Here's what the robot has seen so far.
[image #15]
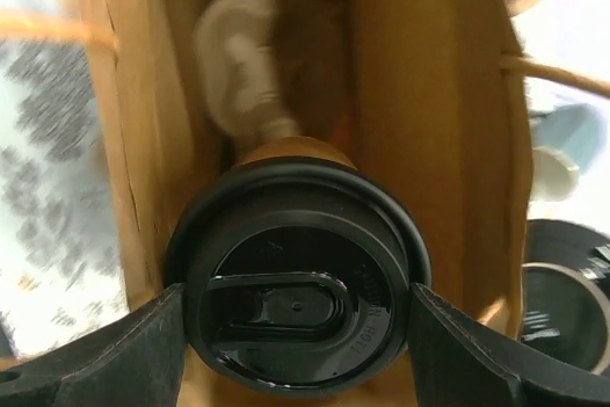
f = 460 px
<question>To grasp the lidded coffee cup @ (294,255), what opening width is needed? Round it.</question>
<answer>7 cm</answer>
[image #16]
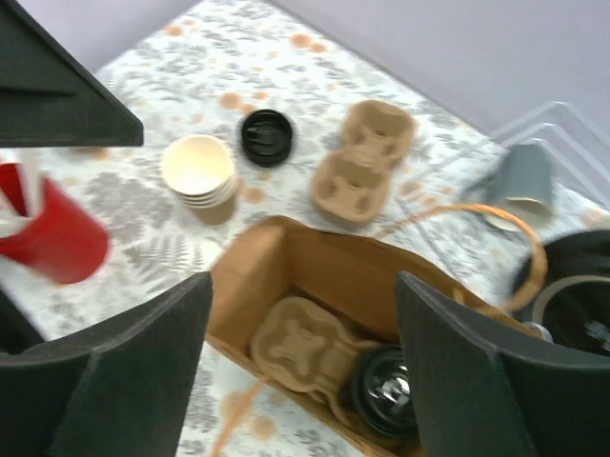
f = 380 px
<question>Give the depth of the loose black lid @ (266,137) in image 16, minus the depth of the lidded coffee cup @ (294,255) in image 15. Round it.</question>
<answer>48 cm</answer>
